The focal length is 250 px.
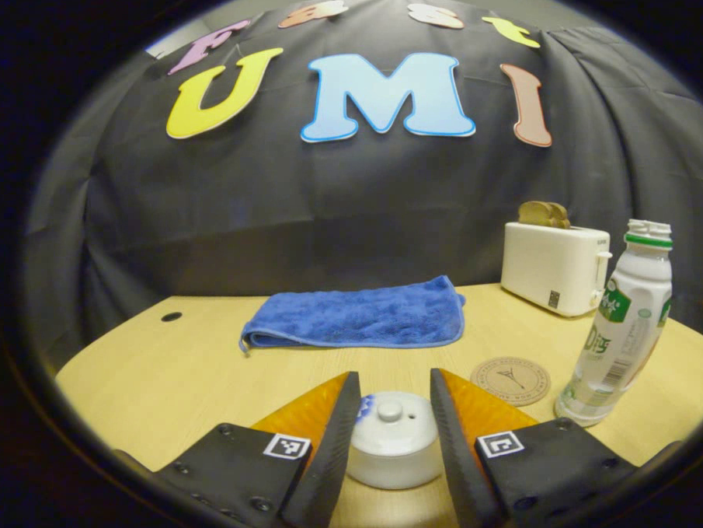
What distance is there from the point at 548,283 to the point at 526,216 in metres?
0.169

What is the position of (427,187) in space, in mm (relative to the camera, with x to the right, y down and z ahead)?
(164, -195, 522)

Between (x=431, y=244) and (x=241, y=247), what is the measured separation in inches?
18.51

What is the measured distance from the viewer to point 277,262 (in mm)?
609

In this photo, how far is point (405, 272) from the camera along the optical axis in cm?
58.4

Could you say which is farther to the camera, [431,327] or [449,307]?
[449,307]

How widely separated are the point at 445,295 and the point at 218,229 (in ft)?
1.892

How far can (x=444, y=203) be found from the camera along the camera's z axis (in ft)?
1.728

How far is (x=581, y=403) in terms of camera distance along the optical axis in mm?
103

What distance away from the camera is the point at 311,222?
1.879 ft

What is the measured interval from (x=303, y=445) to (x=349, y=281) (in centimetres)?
54.1

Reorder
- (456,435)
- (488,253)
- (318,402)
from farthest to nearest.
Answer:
(488,253) > (318,402) > (456,435)

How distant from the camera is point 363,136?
0.508 meters

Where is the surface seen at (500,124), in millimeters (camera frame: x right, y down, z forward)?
(345, -399, 448)

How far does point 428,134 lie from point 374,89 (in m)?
0.194

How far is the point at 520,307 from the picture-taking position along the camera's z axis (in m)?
0.410

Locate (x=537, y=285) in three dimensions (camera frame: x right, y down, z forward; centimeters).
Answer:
(35.1, 4.7, 38.4)

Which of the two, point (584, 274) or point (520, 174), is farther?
point (520, 174)

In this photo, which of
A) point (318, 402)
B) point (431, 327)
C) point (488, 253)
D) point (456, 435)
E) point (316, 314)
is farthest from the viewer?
point (488, 253)

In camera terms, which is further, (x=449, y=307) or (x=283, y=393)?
(x=449, y=307)

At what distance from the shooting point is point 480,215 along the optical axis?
52.3 cm

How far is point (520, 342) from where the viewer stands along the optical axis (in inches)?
11.44

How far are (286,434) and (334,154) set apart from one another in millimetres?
575
